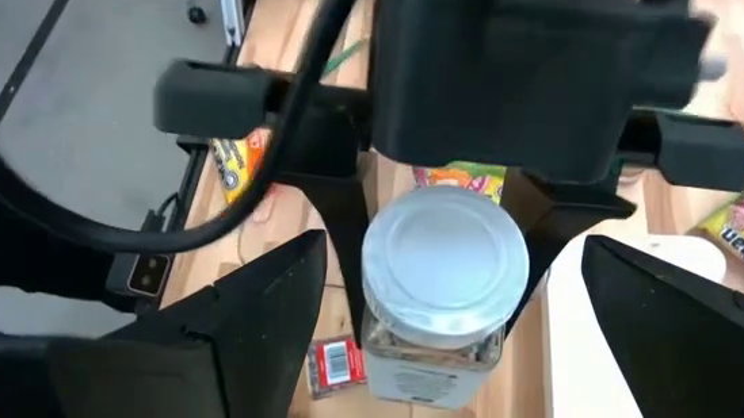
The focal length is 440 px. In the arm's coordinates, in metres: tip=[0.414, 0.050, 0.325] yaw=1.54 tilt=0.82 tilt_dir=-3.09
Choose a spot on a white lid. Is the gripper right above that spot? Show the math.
White lid: at (445, 263)
Going straight down, the gripper lands at: (459, 258)
Error right in the image ≈ -0.004 m
Error up in the image ≈ -0.001 m
Image right, in the arm's axes = (cos(yaw), sin(yaw)) = (cos(1.54), sin(1.54)) = (0.031, 1.000)
Image up, in the arm's axes = (-sin(yaw), cos(yaw)) = (-1.000, 0.031)
Move = error right * image right + error up * image up = -0.004 * (0.031, 1.000) + (-0.001) * (-1.000, 0.031) = (0.001, -0.004) m
New position = tip + move = (0.414, 0.050) + (0.001, -0.004) = (0.415, 0.046) m
Distance to move = sqrt(0.001^2 + (-0.004)^2) = 0.004 m
Lined up (within 0.02 m)? 0.004 < 0.02, so yes
